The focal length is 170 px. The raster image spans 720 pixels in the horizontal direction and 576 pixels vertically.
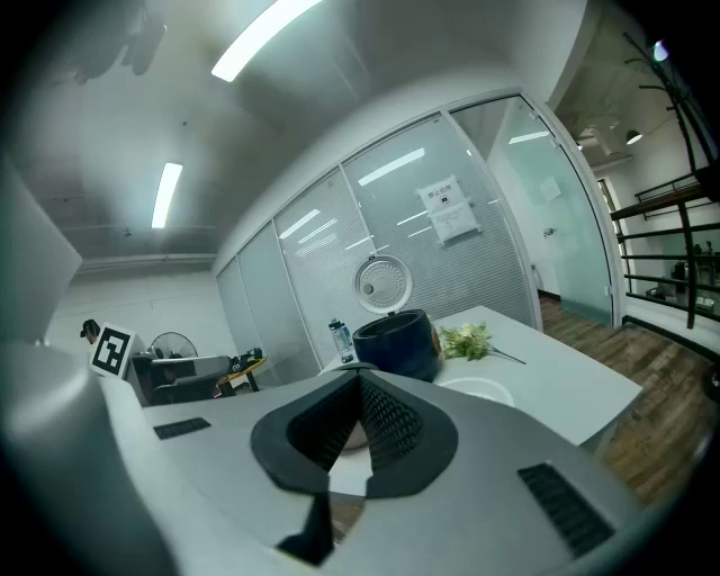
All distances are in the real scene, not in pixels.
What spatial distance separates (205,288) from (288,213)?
2.44 meters

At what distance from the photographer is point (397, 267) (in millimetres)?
712

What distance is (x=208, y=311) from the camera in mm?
2552

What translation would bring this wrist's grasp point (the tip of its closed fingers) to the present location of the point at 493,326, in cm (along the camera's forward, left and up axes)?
(50.9, -60.0, -12.2)

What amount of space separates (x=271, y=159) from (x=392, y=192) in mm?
1768

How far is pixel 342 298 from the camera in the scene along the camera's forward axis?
1.63 metres

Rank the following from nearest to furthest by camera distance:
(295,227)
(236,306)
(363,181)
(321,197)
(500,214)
(500,214) < (363,181) < (321,197) < (295,227) < (236,306)

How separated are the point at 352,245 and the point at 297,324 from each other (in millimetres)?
1151

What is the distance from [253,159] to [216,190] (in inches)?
31.35

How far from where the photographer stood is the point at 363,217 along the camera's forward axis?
1.44m

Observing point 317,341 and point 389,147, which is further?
point 317,341

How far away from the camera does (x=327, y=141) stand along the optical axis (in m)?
1.47

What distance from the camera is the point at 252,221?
6.890 ft

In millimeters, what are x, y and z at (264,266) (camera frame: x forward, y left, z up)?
(2082, 1236, 278)

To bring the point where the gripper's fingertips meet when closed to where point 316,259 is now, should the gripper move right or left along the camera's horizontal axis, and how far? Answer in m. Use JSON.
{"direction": "left", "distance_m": 0.418}

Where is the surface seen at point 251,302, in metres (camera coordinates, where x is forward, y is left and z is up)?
(2.322, 1.614, -0.230)

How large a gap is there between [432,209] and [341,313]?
1.23 metres

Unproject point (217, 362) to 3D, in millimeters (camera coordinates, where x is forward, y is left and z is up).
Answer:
(160, 169, -92)

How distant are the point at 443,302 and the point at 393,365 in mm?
993

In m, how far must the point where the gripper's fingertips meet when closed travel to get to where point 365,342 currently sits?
0.41

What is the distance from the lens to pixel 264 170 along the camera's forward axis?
6.110 feet

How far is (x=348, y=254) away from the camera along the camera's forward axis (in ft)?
5.08

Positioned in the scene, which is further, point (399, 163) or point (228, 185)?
point (228, 185)

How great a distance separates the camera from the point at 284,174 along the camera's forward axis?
5.791 feet

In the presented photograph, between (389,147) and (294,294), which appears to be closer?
(389,147)

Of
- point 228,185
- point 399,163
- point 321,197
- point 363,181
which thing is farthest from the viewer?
point 228,185

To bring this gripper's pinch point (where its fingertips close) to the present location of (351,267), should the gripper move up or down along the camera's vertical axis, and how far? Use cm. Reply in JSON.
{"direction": "up", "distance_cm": 23.5}
